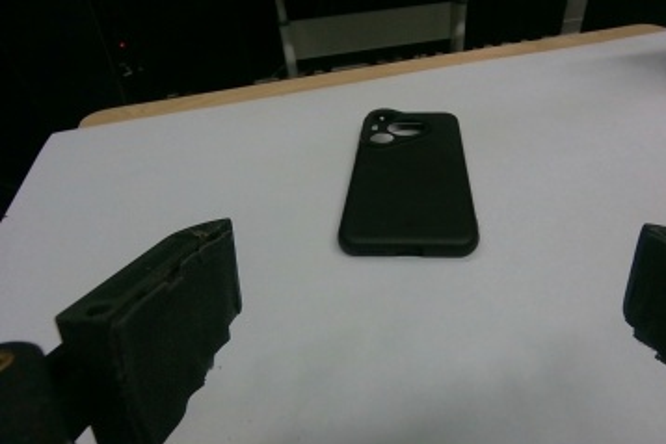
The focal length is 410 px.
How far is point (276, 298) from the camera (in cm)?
20.1
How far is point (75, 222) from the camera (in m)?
0.253
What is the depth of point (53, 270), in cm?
22.0
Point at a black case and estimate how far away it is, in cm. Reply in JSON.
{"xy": [406, 186], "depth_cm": 25.5}
